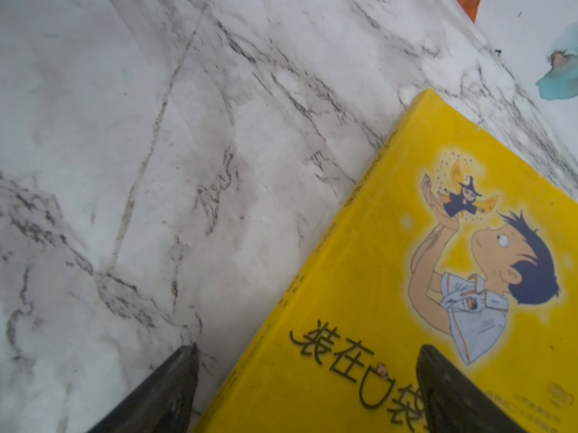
Q: Estimate the left/right move needed to align the gripper with the yellow cover at pixel (386, 257). I need it in mm. Leave out the unit. Count right as positive.
A: +39
Q: What is the depth gap between the gripper fingertips and the yellow cover at pixel (386, 257), along the approach direction only in mm? Leave out the unit.
A: 31
Q: Do the fingers need to come up or go down in the wrist cam's view to aim at the yellow cover at pixel (386, 257)?
A: up
